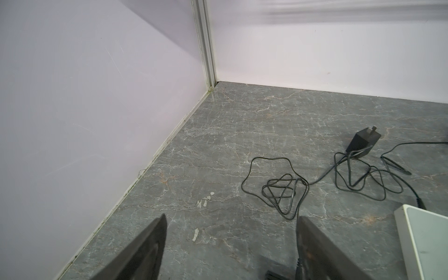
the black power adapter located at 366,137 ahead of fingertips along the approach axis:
19.7 cm
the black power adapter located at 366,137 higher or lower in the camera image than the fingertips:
higher
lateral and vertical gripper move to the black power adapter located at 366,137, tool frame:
right by 26.2 cm; down by 4.3 cm
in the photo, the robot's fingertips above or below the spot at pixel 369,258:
above
